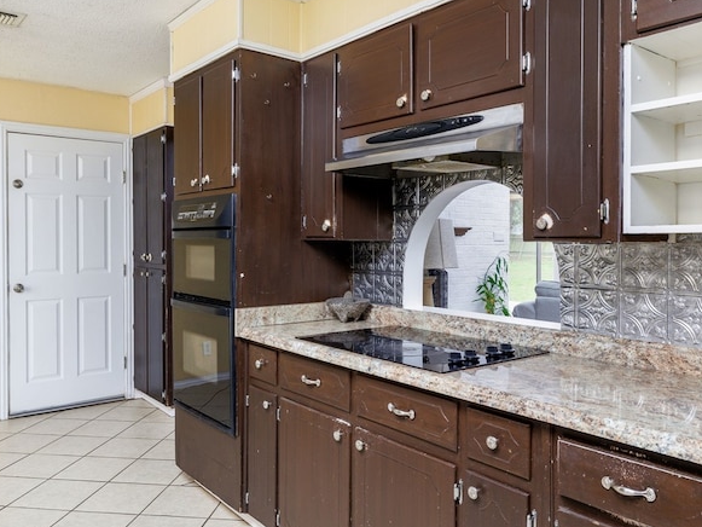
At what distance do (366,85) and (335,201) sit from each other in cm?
54

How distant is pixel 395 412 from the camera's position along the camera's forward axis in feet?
6.13

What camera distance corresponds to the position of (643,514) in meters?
1.25

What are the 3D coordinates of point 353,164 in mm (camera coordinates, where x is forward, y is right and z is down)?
(2381, 10, -414)

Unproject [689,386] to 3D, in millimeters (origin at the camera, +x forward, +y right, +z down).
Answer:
(1593, 945, 342)

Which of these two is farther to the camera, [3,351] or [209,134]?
[3,351]

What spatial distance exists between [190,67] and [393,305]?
1.65 meters

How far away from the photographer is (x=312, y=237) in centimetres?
279

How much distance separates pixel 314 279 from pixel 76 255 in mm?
2561

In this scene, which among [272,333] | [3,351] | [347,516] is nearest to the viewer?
[347,516]

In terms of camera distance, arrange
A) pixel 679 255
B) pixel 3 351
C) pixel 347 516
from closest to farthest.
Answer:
pixel 679 255
pixel 347 516
pixel 3 351

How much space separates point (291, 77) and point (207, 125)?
0.50 meters

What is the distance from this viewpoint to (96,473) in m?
3.30

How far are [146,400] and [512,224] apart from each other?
385 cm

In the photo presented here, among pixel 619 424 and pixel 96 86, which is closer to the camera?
pixel 619 424

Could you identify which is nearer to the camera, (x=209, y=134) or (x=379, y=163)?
(x=379, y=163)

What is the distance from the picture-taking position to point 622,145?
1598 mm

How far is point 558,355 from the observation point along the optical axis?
202 centimetres

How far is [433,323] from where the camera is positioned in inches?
101

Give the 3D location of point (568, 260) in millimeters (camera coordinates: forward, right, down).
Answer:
(2063, 789, -11)

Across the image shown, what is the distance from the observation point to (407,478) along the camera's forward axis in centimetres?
184

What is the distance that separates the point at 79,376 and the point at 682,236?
4.39 m

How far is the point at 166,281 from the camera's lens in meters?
4.25
